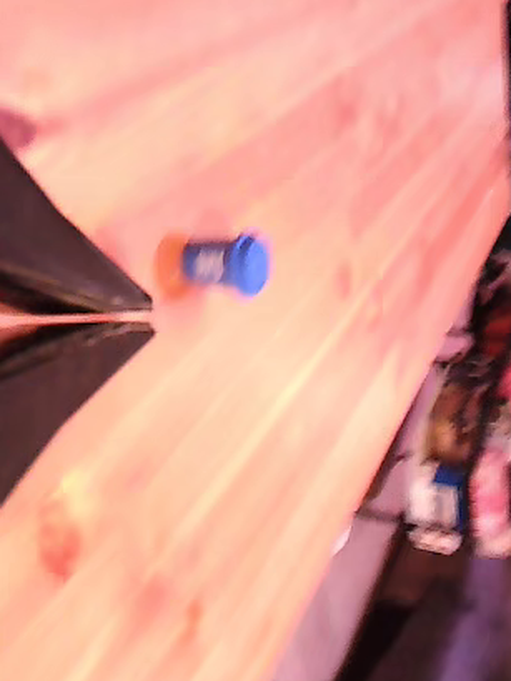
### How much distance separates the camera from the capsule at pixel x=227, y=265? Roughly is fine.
Approximately 0.4 m.

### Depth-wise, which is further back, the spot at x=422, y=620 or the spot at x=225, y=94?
The farther one is the spot at x=422, y=620.

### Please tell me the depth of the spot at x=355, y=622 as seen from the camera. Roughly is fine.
Approximately 2.9 m.

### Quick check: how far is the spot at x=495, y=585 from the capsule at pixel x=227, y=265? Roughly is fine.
Somewhere around 3.1 m.

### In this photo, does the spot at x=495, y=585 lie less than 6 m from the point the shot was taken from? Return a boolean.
true

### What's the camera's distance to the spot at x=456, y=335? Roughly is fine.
Depth: 3.2 m.

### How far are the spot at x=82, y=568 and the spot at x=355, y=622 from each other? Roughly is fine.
It's about 2.7 m.

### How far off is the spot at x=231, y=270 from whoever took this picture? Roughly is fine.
I'd estimate 0.4 m.

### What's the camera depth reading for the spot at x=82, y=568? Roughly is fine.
Approximately 0.4 m.

